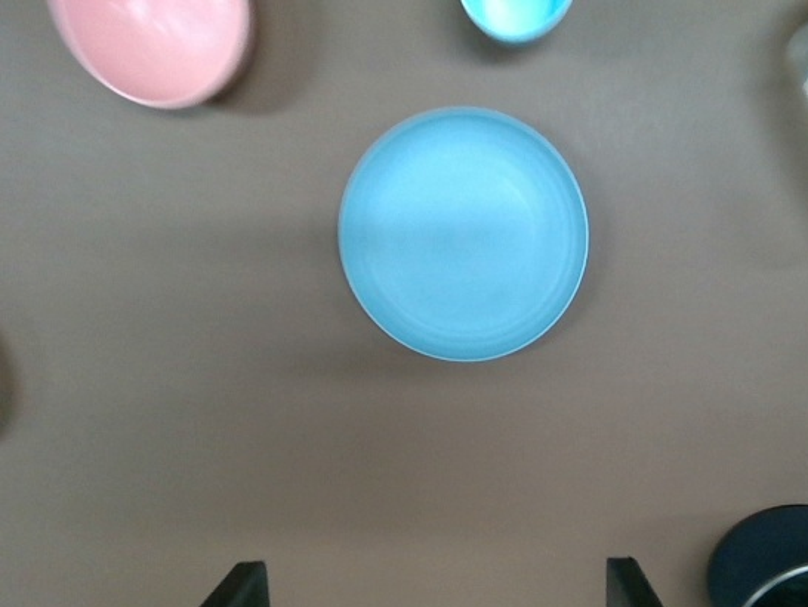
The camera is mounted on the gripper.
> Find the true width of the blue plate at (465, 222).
about 20.3 cm
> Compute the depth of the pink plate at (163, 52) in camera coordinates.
about 44.1 cm
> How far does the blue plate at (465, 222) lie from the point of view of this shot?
about 47.4 cm
